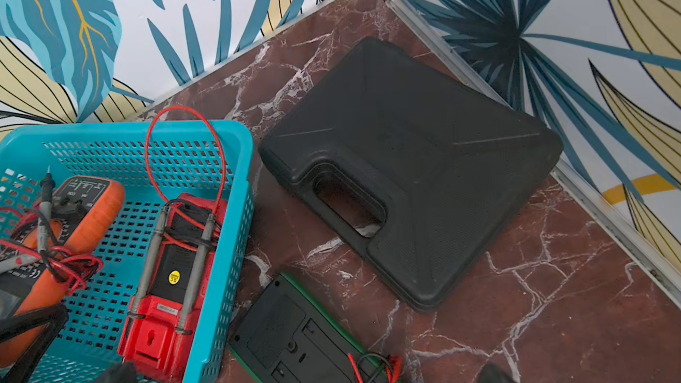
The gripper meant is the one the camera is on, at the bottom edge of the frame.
sideways move needed to align with the black carrying case at (441, 159)? I need it in cm. Use a full sentence.
The side-to-side move that centers the gripper on the black carrying case at (441, 159) is 12.7 cm right.
What's the along-axis gap between the gripper tips and the black carrying case at (441, 159)? I need it in cm. Use a full sentence.
Moving straight along its axis, the tool tip reaches the level of the black carrying case at (441, 159) after 23.2 cm.
